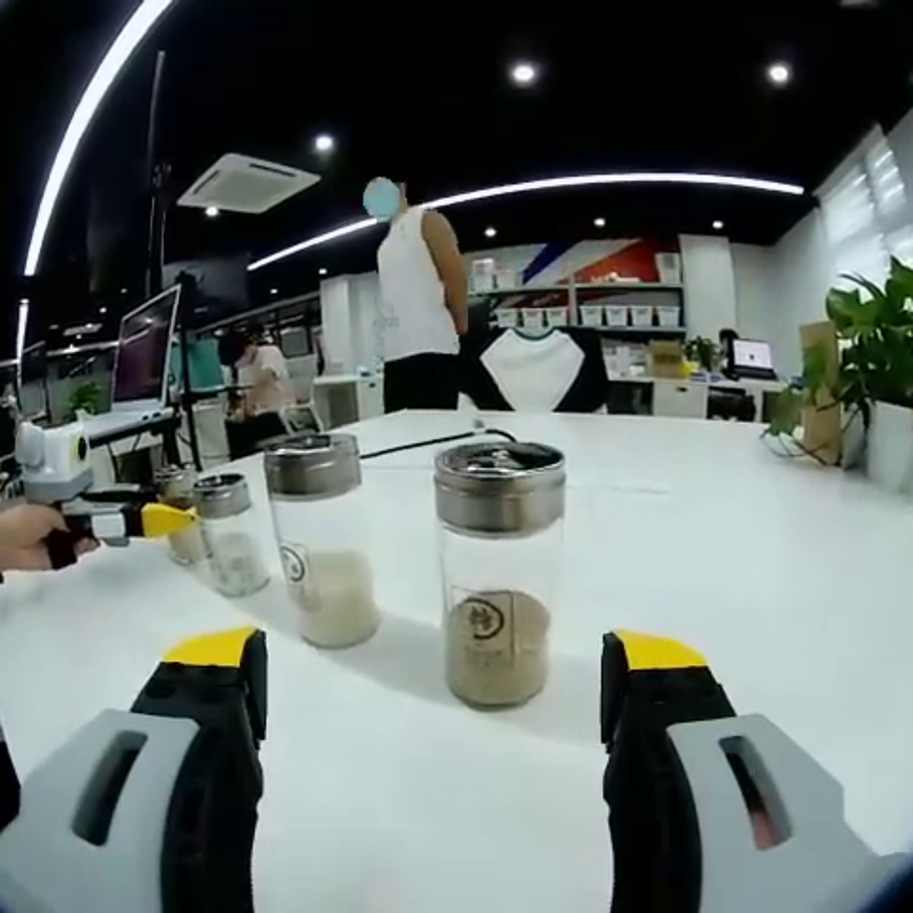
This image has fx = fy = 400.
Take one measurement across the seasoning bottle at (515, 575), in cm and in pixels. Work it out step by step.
True size ≈ 4.9 cm
Endpoints: (442, 575), (558, 575)
Size in the image = 558 - 442 = 116 px
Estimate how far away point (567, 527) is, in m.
0.36
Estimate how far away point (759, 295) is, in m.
3.46
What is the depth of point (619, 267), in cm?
426.1
